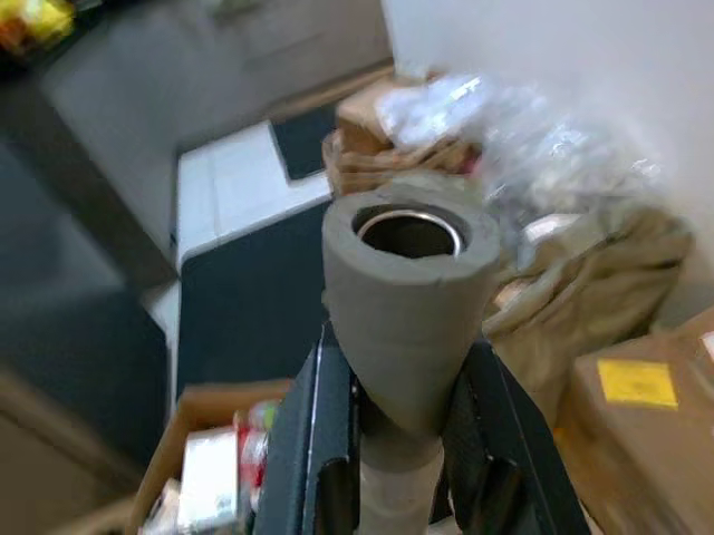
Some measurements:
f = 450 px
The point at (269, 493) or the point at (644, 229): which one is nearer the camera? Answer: the point at (269, 493)
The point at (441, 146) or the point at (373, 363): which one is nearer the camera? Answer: the point at (373, 363)
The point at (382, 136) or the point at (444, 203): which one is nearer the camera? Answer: the point at (444, 203)
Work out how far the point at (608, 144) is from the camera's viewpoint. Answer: 752 mm
